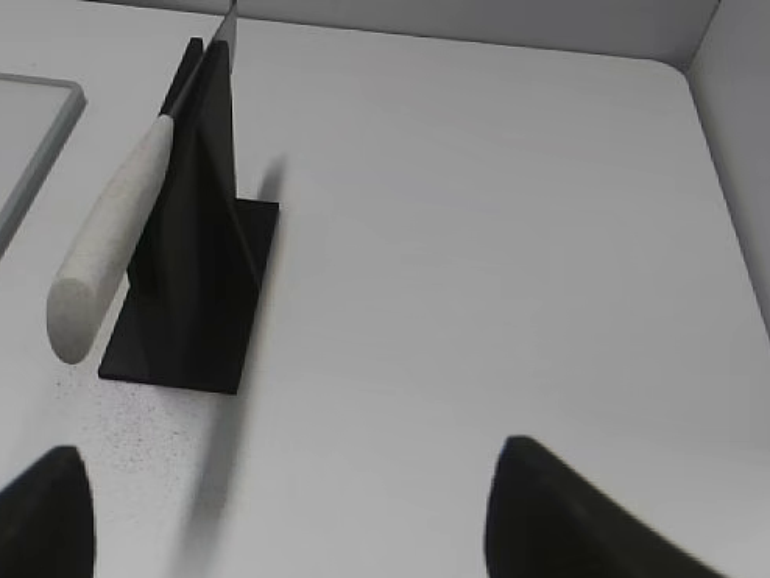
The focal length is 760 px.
how far is the stand at (200, 251) off the gripper centerline, left or right (cm)?
To be in line with the stand at (200, 251), the fingertips should slide 4.7 centimetres left.
What is the projected distance from the fingertips to the stand at (200, 251) along the approach direction (cm)?
Depth-wise, along the approach, the stand at (200, 251) lies in front of the fingers by 30.2 centimetres.
